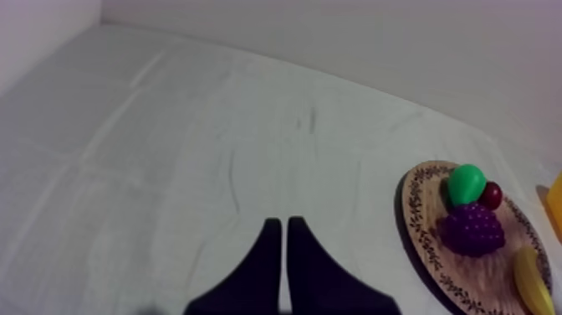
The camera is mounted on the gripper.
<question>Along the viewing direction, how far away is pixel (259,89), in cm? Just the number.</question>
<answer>55.1</answer>
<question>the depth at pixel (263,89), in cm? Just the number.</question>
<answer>55.4</answer>
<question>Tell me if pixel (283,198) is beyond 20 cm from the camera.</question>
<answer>yes</answer>
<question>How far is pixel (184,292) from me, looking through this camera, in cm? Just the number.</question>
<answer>26.9</answer>
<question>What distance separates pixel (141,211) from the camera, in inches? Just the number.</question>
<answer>12.5</answer>
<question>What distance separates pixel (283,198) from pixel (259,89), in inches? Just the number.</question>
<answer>9.5</answer>
